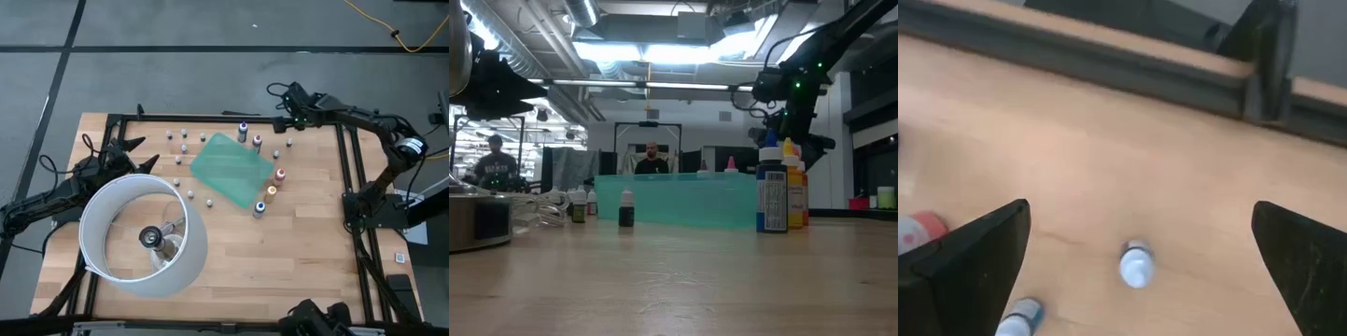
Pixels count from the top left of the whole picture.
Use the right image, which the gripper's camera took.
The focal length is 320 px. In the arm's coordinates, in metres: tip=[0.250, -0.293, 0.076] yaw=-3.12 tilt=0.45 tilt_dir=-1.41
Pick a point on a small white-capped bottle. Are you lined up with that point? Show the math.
Small white-capped bottle: at (1135, 262)
Spot straight below the gripper: (1141, 209)
Error right in the image ≈ -0.003 m
Error up in the image ≈ -0.023 m
Image right, in the arm's axes = (cos(yaw), sin(yaw)) = (cos(-3.12), sin(-3.12)) = (-1.000, -0.022)
Image up, in the arm's axes = (-sin(yaw), cos(yaw)) = (0.022, -1.000)
Move = error right · image right + error up · image up = -0.003 · (-1.000, -0.022) + (-0.023) · (0.022, -1.000) = (0.002, 0.023) m
New position = tip + move = (0.250, -0.293) + (0.002, 0.023) = (0.252, -0.270) m
Length of the move = √(0.002² + 0.023²) = 0.023 m
Lined up (within 0.02 m)? 0.023 ≥ 0.02, so no
